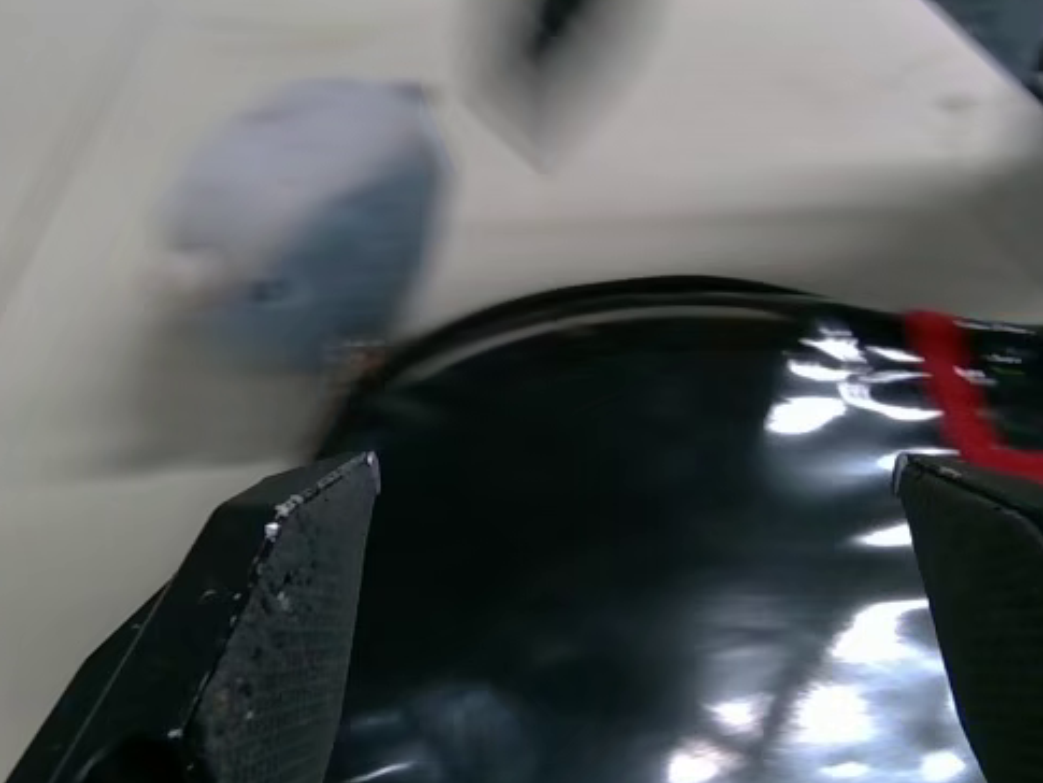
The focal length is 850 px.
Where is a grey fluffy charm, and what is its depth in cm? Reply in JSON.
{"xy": [310, 220], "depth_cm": 19.4}
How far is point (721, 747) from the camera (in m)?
0.148
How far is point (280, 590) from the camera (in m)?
0.071
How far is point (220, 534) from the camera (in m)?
0.072
